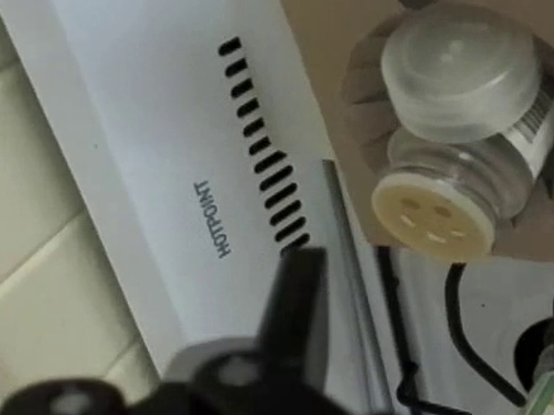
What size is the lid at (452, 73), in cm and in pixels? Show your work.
Real span: about 4.4 cm
Edges: (387, 90), (537, 52)
Apparent span = sqrt((537 - 387)^2 + (90 - 52)^2) = 155 px
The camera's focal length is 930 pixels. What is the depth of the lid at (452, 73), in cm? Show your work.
Distance from the camera = focal length * real span / apparent span = 930 * 4.4 / 155 = 26.4 cm
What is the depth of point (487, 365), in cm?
50.8
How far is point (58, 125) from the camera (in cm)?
40.0
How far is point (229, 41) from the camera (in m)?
0.419
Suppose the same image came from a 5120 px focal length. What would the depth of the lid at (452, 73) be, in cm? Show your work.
Distance from the camera = focal length * real span / apparent span = 5120 * 4.4 / 155 = 145.3 cm
